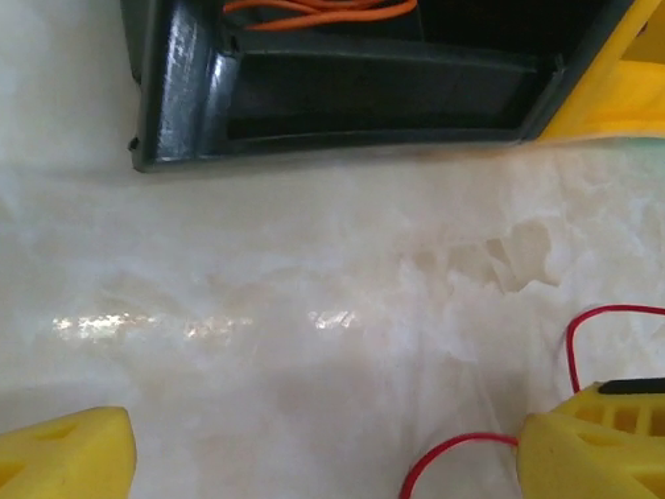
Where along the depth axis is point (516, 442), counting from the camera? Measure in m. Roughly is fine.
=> Roughly 0.19 meters.
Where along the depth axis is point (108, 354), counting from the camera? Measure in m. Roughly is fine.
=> Roughly 0.11 meters.
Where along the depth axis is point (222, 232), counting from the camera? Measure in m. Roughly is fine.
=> Roughly 0.13 meters.
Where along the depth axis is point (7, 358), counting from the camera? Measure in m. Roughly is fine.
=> Roughly 0.10 meters.
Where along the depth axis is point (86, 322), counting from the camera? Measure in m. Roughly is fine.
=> Roughly 0.11 meters.
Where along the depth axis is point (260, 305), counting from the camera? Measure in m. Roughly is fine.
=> Roughly 0.14 meters.
